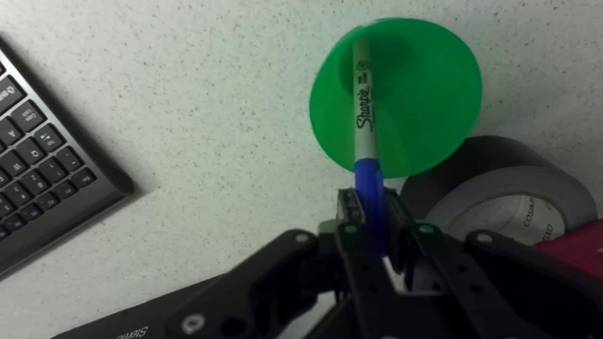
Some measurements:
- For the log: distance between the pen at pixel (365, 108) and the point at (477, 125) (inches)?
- 4.5 inches
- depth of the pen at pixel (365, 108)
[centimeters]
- 18.0 centimeters
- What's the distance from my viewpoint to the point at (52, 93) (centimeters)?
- 24.2 centimeters
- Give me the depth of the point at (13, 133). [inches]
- 9.4 inches
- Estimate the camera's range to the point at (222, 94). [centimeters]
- 24.0 centimeters
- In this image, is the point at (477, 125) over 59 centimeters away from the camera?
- Nope
